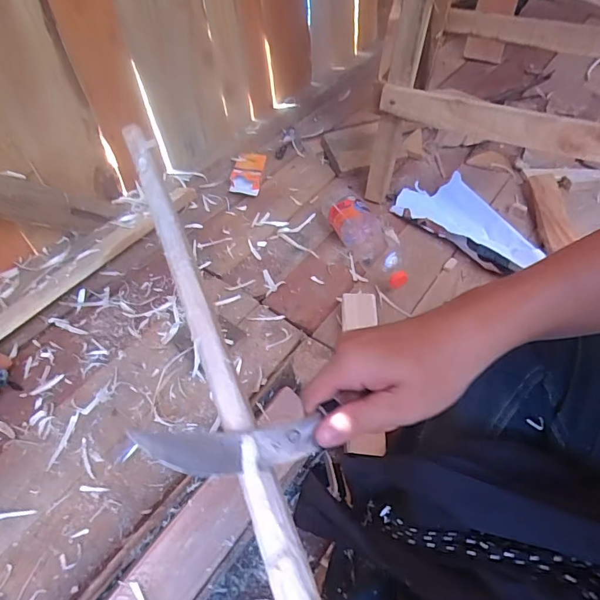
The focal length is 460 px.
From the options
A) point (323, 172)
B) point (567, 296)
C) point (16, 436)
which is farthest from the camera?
point (323, 172)

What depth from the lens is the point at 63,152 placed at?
65.2 cm

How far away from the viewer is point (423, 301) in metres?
0.698

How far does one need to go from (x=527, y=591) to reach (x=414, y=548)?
0.267ft

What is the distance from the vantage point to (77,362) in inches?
23.71

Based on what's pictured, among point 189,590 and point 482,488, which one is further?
point 189,590

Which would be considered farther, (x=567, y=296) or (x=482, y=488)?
(x=482, y=488)

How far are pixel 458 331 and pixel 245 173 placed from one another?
663 millimetres

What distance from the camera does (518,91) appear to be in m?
1.128

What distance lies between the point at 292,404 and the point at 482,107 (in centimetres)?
49.7

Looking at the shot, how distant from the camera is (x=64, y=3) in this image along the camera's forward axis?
1.890 ft

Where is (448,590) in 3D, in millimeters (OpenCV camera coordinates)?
(97, 191, 303)

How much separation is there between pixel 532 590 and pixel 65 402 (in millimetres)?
516

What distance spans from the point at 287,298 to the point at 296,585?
0.480 meters

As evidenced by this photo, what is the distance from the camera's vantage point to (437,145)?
0.971 m

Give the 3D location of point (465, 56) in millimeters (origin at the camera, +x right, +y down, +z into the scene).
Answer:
(456, -671, 1269)

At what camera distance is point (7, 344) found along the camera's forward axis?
608 mm

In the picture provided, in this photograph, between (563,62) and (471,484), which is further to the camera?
(563,62)

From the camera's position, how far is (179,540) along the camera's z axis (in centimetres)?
42.4

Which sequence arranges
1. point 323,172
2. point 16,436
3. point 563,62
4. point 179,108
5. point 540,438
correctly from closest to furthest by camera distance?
point 540,438, point 16,436, point 179,108, point 323,172, point 563,62

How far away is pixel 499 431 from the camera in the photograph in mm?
387

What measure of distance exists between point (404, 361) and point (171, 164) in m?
0.692

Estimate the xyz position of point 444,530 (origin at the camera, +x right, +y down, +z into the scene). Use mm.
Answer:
(110, 176, 352)
